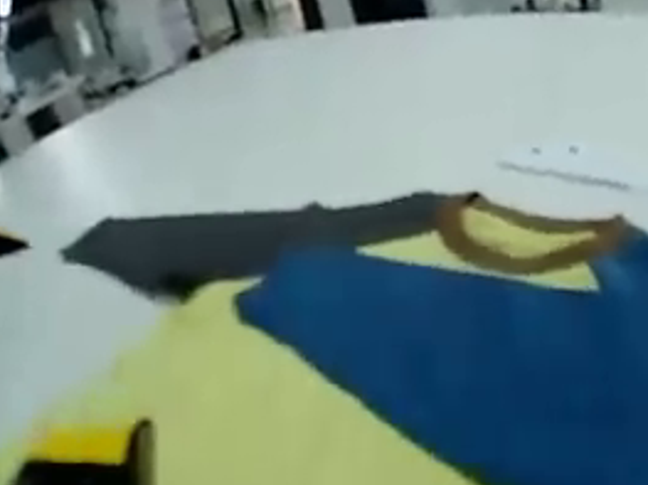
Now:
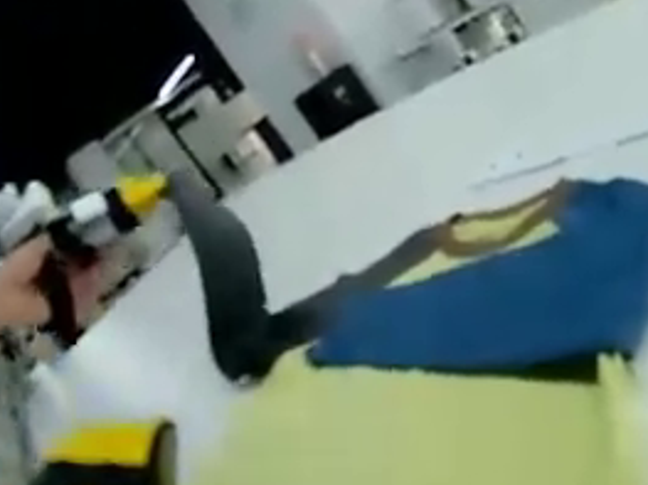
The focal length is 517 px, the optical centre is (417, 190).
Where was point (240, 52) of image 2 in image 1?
out of view
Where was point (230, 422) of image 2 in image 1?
[130, 335]
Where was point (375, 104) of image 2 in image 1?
[424, 9]
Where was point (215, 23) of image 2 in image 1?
out of view
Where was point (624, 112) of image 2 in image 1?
out of view
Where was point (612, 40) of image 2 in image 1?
out of view
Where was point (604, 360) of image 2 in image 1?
out of view
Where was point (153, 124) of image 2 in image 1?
out of view
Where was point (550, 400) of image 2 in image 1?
out of view
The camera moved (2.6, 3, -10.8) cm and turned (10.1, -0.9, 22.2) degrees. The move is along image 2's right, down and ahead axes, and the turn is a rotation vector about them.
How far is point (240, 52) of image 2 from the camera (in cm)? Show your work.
Same point in image 1: out of view, so can't triangulate
Estimated depth: about 328.4 cm
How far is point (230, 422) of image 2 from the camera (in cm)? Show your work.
Same point in image 1: (130, 335)
Lens distortion: too large to triangulate
Estimated depth: about 42.8 cm
